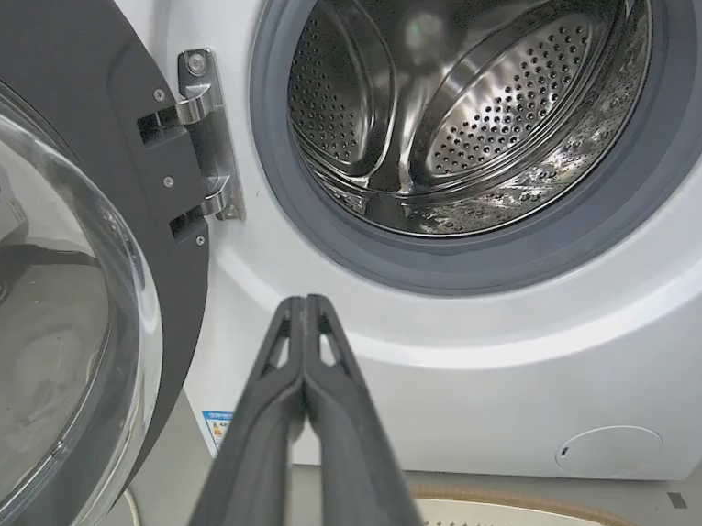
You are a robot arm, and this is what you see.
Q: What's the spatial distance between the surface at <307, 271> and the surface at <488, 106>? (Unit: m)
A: 0.380
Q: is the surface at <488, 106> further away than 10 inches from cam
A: yes
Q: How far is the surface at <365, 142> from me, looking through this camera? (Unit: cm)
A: 73.1
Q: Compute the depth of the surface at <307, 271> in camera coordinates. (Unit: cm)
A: 43.2
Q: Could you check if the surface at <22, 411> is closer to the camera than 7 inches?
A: no
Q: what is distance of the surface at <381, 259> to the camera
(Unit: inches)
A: 16.9
